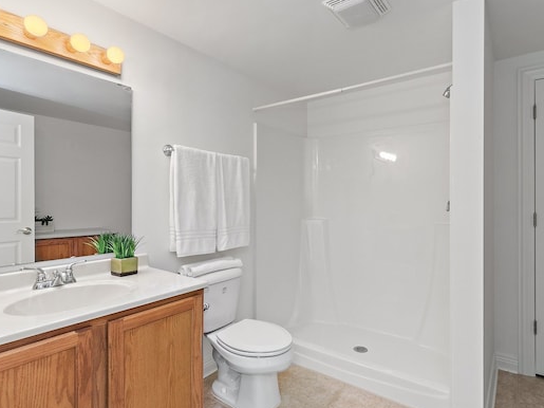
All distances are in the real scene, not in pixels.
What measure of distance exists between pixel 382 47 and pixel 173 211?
5.48 ft

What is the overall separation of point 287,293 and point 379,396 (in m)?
1.17

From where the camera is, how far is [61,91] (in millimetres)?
1618

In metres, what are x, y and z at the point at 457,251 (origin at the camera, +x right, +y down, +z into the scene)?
(0.93, 0.23, 1.59)

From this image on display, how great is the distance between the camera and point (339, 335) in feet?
9.16

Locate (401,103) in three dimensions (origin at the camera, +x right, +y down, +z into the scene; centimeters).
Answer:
(108, -83, 263)

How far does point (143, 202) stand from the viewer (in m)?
1.92

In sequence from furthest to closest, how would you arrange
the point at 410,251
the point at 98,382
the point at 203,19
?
1. the point at 410,251
2. the point at 203,19
3. the point at 98,382

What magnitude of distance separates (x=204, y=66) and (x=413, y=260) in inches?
85.1

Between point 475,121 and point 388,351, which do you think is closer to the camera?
point 475,121

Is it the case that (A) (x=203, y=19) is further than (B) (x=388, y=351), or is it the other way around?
(B) (x=388, y=351)

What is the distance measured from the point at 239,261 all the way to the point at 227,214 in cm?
34

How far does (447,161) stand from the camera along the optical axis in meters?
2.41

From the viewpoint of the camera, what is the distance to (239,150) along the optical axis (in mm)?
2506

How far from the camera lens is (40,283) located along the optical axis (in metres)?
1.47

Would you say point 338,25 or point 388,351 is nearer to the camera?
point 338,25

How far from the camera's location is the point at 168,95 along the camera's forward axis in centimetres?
203

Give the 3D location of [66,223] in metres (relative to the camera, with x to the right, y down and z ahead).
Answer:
(-0.99, 0.09, 1.64)

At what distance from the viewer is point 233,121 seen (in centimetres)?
246

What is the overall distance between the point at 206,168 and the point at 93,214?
700 millimetres

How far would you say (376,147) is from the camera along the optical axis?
279 cm

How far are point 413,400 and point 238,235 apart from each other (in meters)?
1.48

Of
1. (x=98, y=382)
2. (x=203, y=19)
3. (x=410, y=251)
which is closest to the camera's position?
(x=98, y=382)
